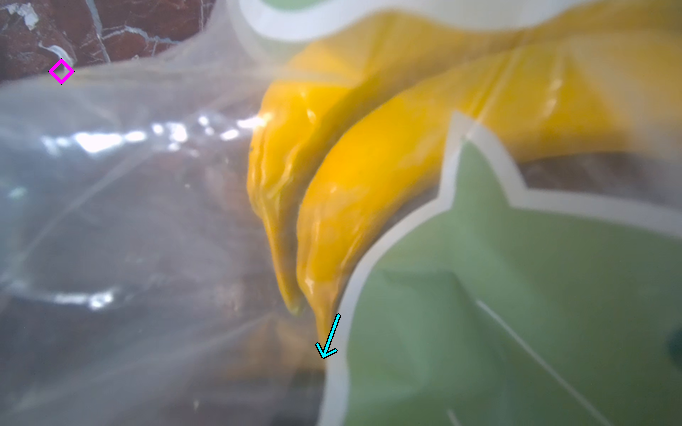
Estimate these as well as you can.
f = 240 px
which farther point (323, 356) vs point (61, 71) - Point (61, 71).
